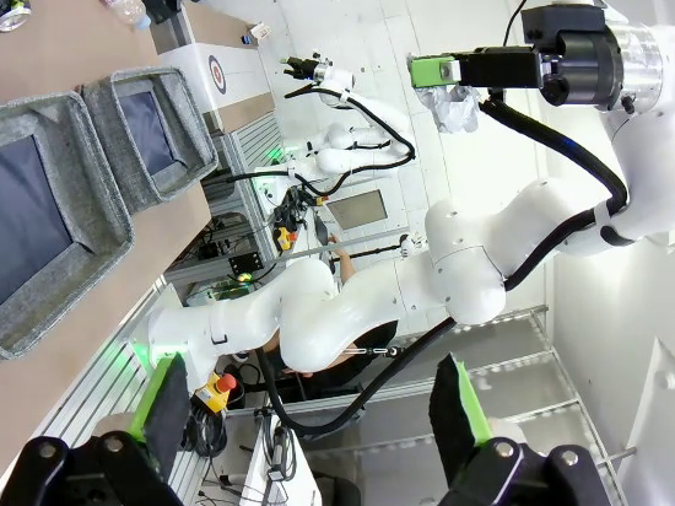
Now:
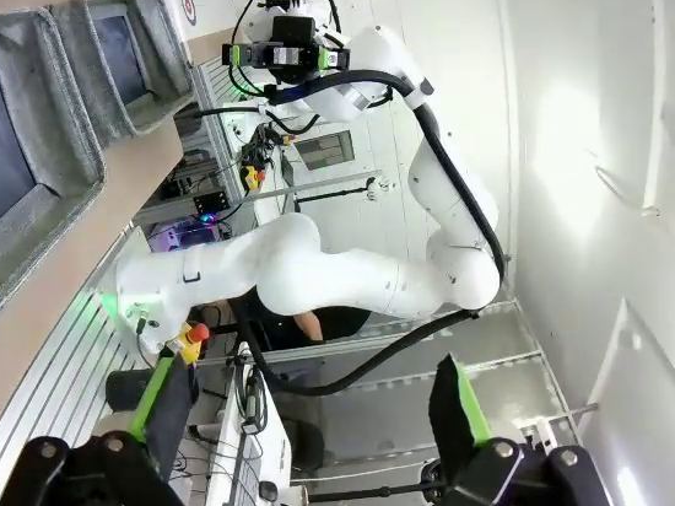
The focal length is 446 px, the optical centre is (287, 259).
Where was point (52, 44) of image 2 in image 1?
[83, 123]
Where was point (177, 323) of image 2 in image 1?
[205, 373]
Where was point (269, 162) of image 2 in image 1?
[302, 223]
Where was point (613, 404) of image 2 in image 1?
[650, 447]
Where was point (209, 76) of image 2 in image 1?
[240, 143]
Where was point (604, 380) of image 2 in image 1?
[641, 422]
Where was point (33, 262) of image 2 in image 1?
[68, 305]
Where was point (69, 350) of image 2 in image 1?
[102, 392]
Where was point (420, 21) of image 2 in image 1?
hidden
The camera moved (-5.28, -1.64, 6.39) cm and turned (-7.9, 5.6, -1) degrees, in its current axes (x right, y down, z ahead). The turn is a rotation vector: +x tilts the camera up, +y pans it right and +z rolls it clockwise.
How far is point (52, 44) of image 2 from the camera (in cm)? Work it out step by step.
Same point in image 1: (83, 123)
Lens distortion: too large to triangulate
Depth ≈ 38.8 cm
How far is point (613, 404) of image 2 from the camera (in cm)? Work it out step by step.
Same point in image 1: (650, 447)
Lens distortion: too large to triangulate
Depth ≈ 215.2 cm
